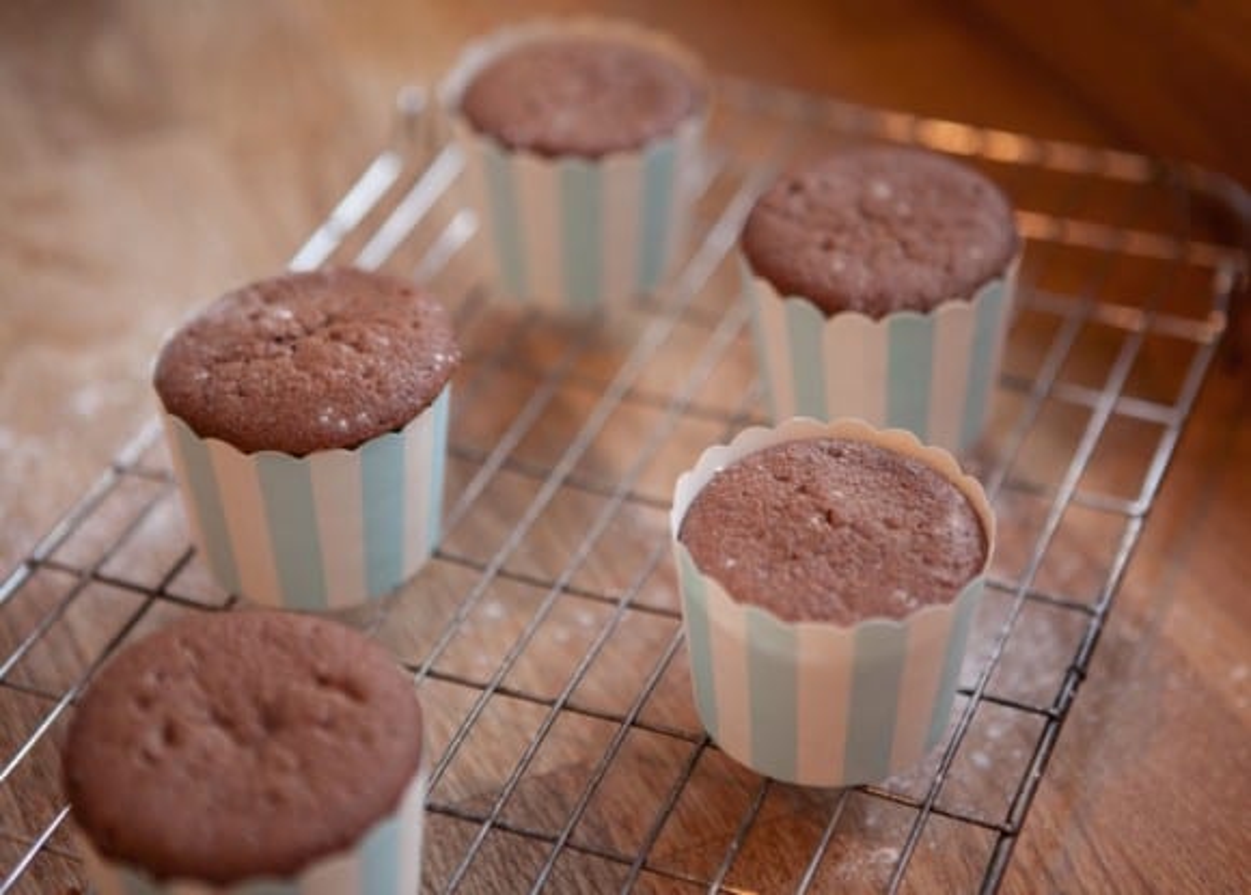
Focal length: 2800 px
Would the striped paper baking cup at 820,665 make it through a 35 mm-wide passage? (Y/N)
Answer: N.
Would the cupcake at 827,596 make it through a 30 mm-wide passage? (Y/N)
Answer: N.
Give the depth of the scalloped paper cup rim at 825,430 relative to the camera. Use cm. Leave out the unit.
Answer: 59.1
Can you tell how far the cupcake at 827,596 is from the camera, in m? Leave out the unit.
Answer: 0.546
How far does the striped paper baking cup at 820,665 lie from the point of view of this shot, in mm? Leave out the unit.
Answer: 540
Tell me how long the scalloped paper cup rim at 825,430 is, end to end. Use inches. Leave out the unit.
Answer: 2.6
